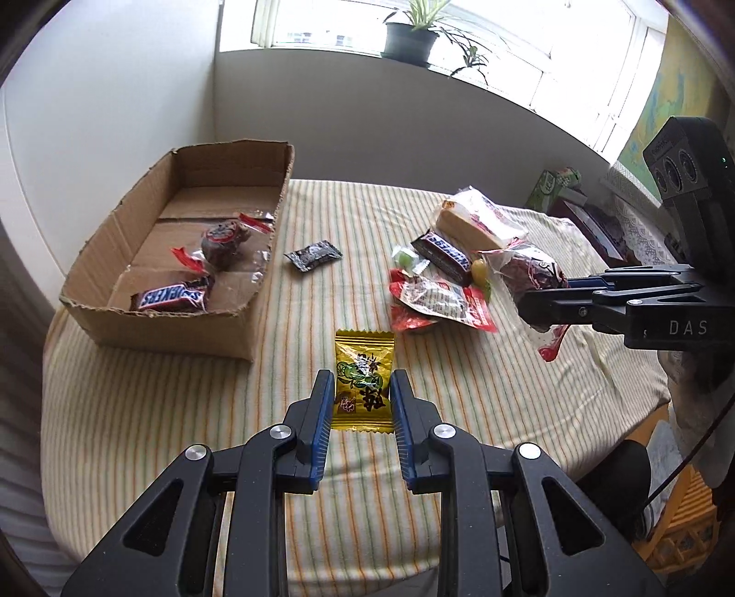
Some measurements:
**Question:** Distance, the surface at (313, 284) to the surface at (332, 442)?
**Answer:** 13.3 cm.

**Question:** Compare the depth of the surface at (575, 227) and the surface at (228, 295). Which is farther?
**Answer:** The surface at (575, 227).

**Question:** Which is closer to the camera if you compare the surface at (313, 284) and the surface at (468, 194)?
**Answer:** The surface at (313, 284).

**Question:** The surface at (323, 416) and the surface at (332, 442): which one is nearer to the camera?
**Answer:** The surface at (323, 416).

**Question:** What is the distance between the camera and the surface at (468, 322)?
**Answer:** 22.5 cm.

